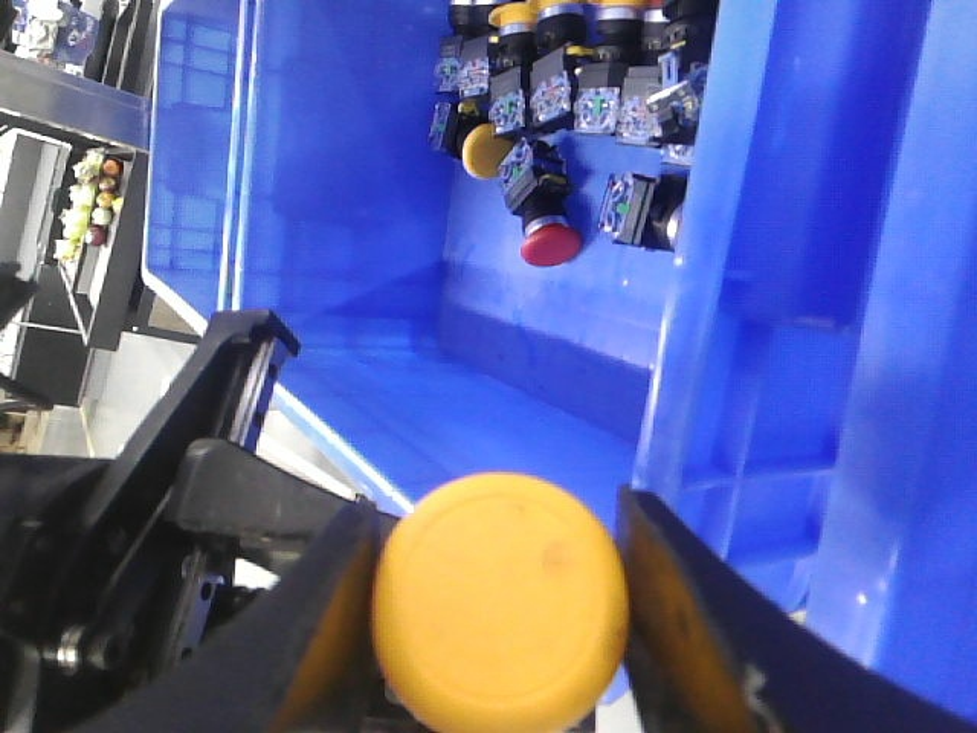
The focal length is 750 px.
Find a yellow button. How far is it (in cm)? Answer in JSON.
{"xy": [499, 594], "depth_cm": 9.7}
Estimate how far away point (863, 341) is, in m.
0.146
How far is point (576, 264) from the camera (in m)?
0.451
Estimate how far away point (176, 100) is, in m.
0.783
